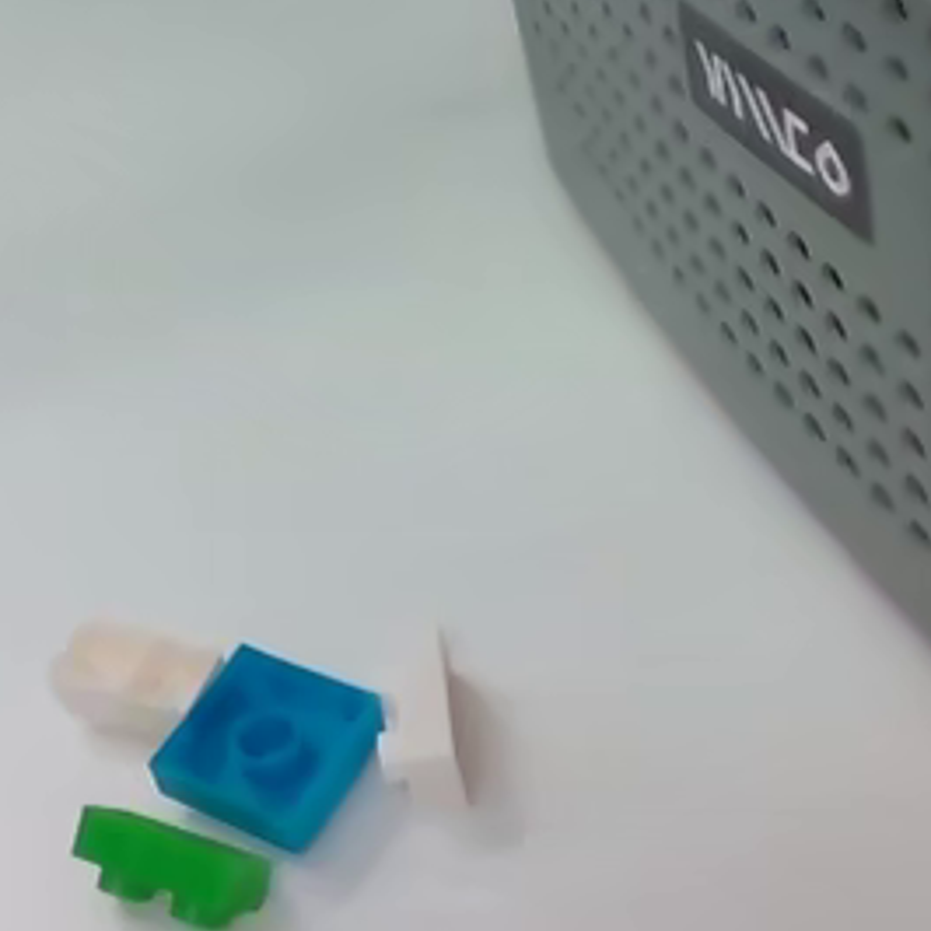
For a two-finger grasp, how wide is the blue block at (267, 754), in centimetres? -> 3.3
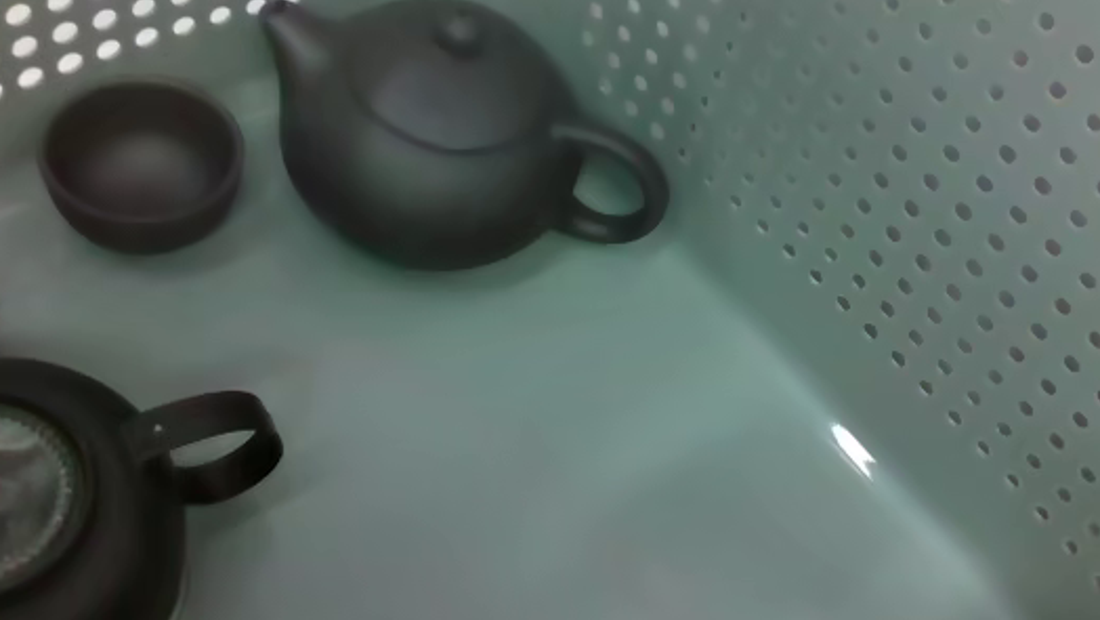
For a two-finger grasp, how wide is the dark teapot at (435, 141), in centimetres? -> 8.5
